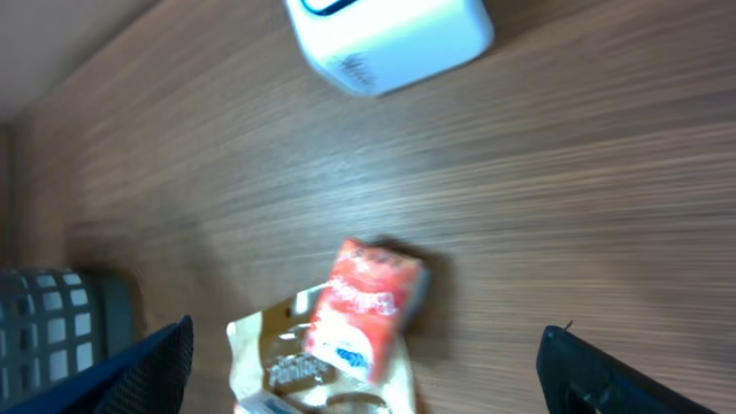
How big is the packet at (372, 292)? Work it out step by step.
Real span ≈ 7.0 cm
Endpoints: (340, 368), (391, 251)
Apparent span = √((391 − 340)² + (368 − 251)²) = 128 px
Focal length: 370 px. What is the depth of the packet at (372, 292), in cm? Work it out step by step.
Distance from the camera = focal length × real span ÷ apparent span = 370 × 7.0 ÷ 128 = 20.2 cm
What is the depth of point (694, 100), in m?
0.162
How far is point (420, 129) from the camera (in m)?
0.232
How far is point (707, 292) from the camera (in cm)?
15.9
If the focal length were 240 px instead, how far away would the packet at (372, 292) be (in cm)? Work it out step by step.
Distance from the camera = focal length × real span ÷ apparent span = 240 × 7.0 ÷ 128 = 13.1 cm
